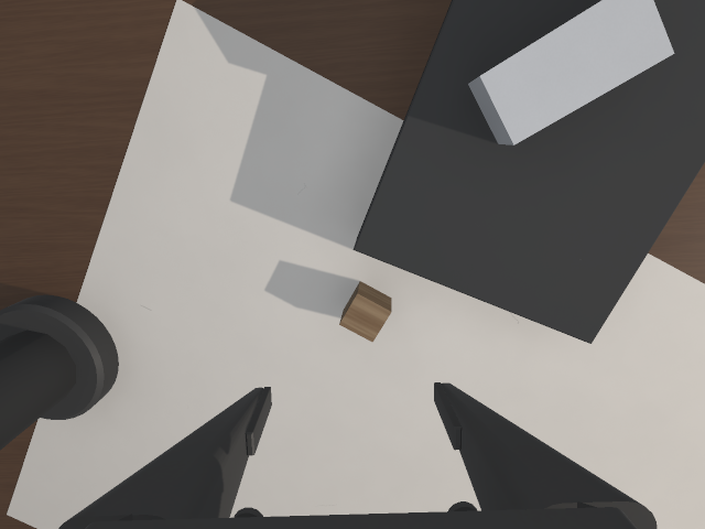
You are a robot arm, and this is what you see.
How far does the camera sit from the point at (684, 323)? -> 0.273m
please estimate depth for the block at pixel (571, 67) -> 0.180m
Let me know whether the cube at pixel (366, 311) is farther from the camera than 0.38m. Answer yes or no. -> No
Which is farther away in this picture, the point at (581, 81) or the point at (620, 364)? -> The point at (620, 364)
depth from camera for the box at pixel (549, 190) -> 0.222m
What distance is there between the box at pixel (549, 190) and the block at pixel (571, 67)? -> 0.062m
